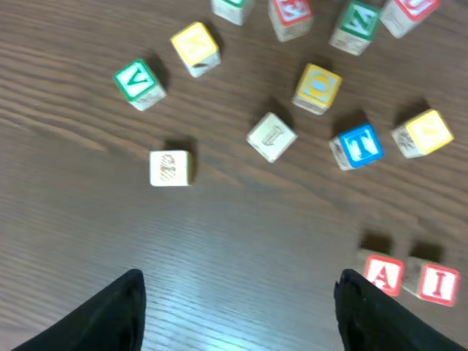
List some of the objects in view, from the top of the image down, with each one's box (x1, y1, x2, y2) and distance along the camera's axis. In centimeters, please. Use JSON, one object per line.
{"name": "yellow letter block", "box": [171, 22, 220, 78], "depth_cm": 27.5}
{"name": "white letter block", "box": [113, 58, 167, 111], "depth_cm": 27.5}
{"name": "yellow letter block", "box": [292, 63, 342, 115], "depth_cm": 27.1}
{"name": "yellow letter block", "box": [392, 109, 454, 158], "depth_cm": 26.8}
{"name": "white letter block", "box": [247, 112, 297, 163], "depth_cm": 27.0}
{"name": "white letter block", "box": [150, 150, 192, 186], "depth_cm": 27.1}
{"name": "white letter block", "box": [354, 249, 405, 296], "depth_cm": 26.3}
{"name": "white letter block", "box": [403, 257, 460, 307], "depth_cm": 26.2}

